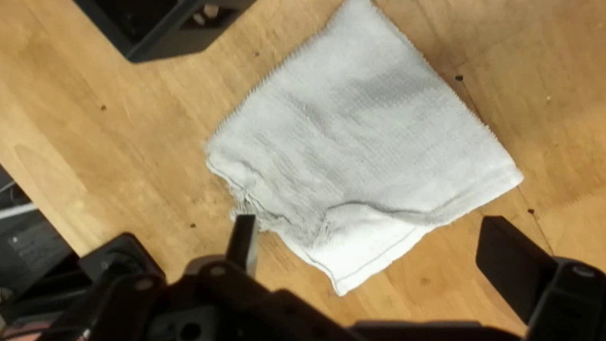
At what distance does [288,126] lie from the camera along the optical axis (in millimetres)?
377

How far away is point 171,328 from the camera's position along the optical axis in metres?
0.11

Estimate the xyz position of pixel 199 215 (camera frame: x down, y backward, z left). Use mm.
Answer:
(49, -444, 112)

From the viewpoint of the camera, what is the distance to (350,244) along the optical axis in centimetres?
40.8

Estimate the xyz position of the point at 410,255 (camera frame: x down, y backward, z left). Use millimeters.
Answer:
(87, -428, -110)

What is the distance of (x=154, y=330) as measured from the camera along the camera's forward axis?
0.10 metres

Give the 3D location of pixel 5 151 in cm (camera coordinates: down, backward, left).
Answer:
(-2.1, -44.5, 32.6)

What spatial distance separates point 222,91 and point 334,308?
264 millimetres

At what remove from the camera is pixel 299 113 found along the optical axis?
371mm

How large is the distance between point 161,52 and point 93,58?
6.32 inches

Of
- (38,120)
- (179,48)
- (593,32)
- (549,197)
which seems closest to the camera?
(179,48)

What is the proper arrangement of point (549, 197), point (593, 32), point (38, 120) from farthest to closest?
point (38, 120)
point (549, 197)
point (593, 32)

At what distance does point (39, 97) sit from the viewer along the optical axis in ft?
1.37

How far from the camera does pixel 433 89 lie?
351mm

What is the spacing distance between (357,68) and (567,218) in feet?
0.79

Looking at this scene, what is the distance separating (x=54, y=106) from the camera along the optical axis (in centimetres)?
42.1

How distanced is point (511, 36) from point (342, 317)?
12.81 inches

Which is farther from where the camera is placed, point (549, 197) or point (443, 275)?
point (443, 275)

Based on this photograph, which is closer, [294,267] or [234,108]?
[234,108]

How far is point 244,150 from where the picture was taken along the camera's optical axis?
0.39 meters

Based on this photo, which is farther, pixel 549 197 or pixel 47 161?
pixel 47 161

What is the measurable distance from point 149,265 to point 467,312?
35.0 cm

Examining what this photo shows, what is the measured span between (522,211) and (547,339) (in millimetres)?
352
